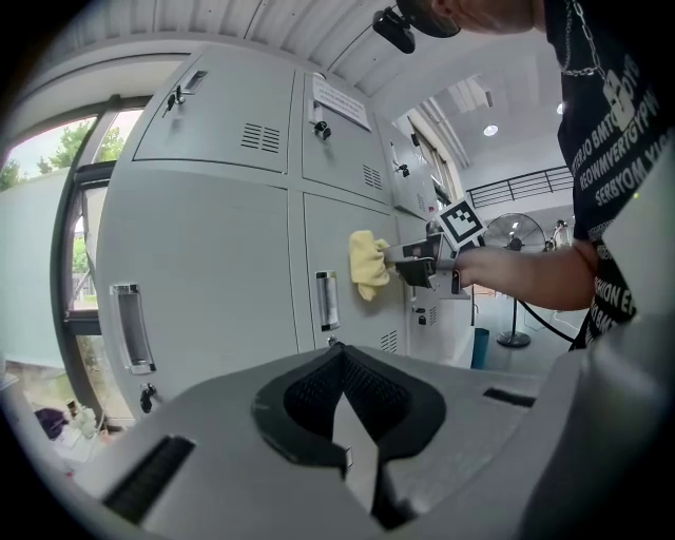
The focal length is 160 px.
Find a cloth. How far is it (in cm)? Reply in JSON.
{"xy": [369, 272], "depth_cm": 26.8}
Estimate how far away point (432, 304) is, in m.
0.559
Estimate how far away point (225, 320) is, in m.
0.182
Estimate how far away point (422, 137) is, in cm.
339.9
